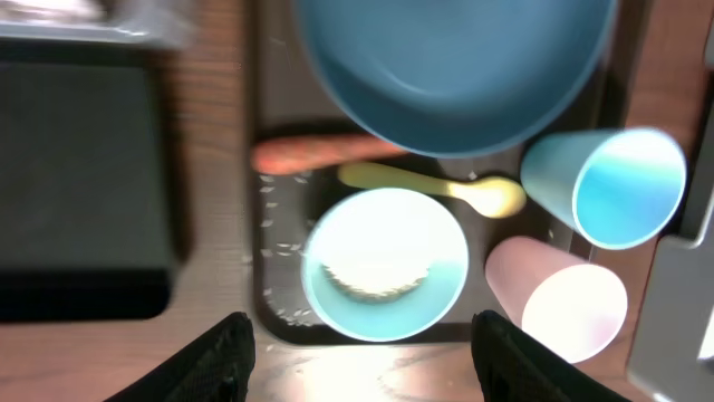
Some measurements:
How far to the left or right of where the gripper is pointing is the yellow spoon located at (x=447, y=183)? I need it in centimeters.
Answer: 7.2 cm right
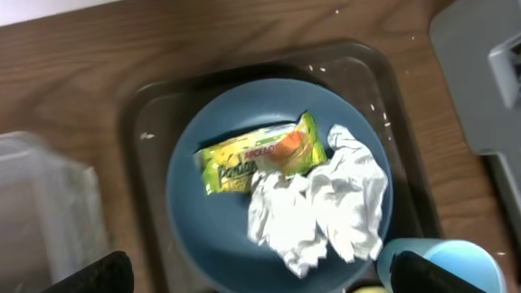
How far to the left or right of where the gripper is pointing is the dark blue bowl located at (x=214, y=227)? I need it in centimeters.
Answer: 4.5 cm left
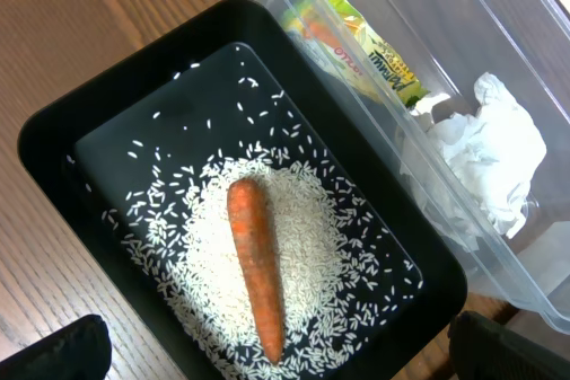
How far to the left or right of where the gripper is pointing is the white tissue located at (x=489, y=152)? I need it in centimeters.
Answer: 16.4 cm right
